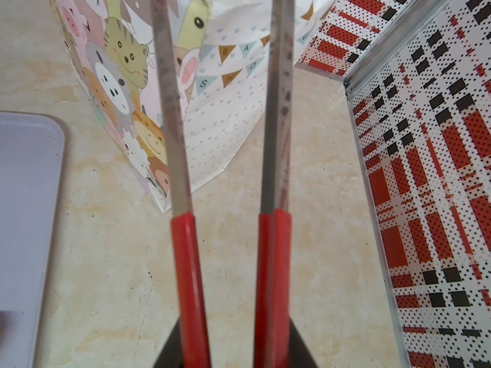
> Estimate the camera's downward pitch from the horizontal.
58°
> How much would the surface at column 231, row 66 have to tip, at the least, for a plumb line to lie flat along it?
1°
